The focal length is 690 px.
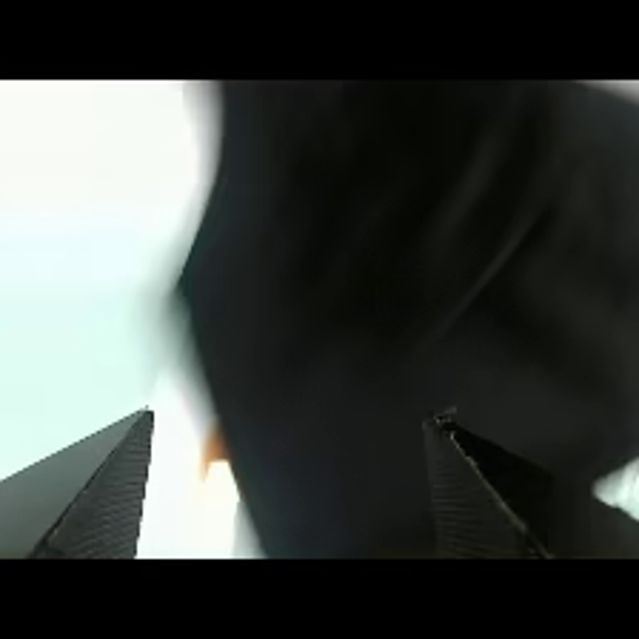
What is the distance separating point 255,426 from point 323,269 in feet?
0.27

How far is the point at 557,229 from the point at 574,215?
15 millimetres

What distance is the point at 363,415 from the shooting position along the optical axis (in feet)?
1.17

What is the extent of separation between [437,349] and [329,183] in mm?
113

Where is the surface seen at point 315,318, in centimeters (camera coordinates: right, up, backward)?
(0.8, 0.6, -32.8)

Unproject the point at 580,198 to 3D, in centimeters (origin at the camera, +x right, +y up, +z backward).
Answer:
(16.1, 7.6, -39.0)

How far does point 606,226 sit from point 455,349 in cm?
12.5

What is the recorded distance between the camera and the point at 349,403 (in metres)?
0.35

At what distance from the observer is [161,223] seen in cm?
28.1

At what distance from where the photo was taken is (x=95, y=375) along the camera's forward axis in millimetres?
285

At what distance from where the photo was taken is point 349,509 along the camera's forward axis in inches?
14.51

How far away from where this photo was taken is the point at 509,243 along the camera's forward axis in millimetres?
373

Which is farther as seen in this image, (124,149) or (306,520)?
(306,520)

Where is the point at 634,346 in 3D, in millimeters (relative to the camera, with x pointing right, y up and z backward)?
(217, -10, -440)

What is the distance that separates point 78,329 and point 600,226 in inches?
11.85

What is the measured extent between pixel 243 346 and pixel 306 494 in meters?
0.09

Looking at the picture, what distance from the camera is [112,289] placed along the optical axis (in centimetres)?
27.9

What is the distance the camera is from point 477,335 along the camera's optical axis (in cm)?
37.8

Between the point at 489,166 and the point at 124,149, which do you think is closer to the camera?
the point at 124,149

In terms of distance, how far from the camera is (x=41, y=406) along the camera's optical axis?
10.91 inches
